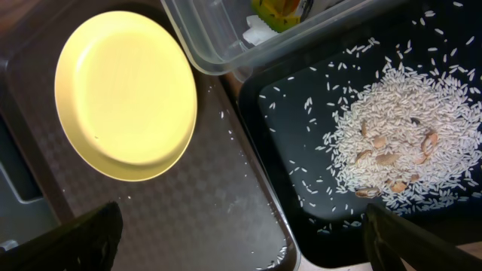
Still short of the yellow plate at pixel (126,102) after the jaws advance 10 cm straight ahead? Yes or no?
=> Yes
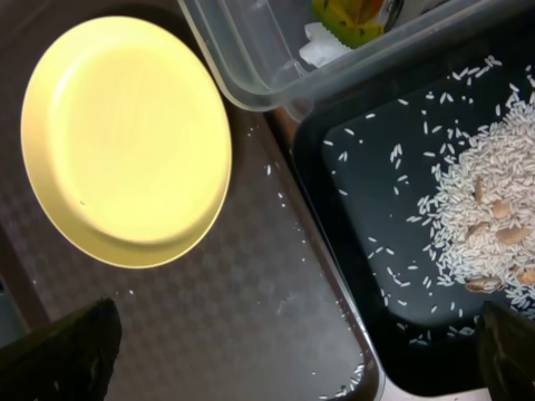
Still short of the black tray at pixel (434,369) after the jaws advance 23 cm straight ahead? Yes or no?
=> No
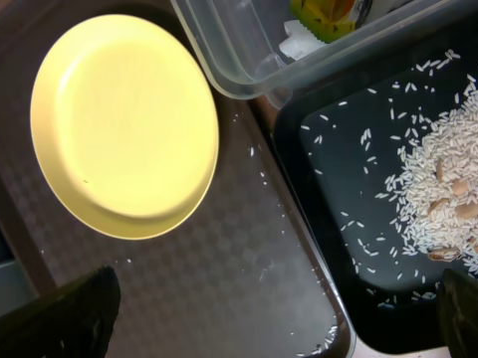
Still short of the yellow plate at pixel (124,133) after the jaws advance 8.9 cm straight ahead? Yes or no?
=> Yes
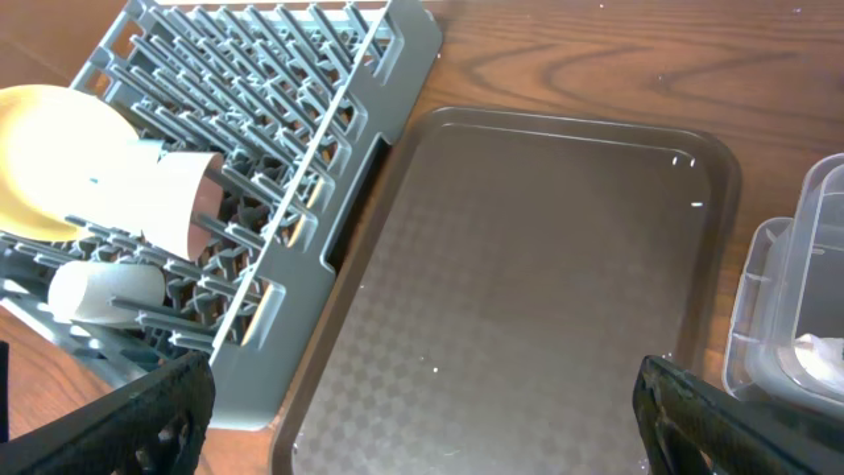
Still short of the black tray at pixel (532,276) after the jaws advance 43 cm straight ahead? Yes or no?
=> No
